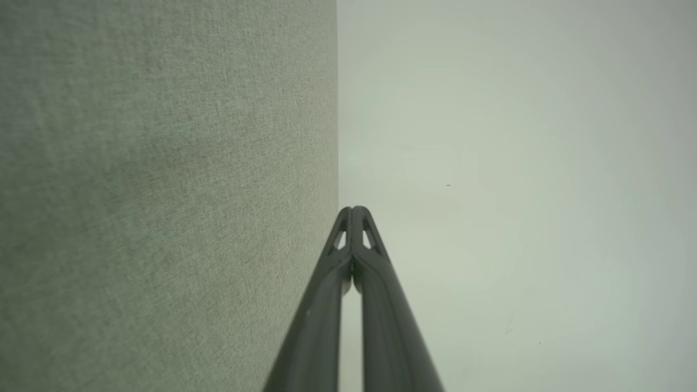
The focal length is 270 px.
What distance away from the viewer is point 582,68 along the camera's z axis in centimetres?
35.1

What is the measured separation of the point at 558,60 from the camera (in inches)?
13.87

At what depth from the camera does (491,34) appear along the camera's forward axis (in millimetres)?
362

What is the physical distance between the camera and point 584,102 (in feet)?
1.184

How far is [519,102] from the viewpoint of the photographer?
369 millimetres

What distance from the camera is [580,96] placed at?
1.180 feet

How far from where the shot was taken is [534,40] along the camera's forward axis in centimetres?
35.5

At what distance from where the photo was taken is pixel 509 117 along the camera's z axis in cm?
37.5
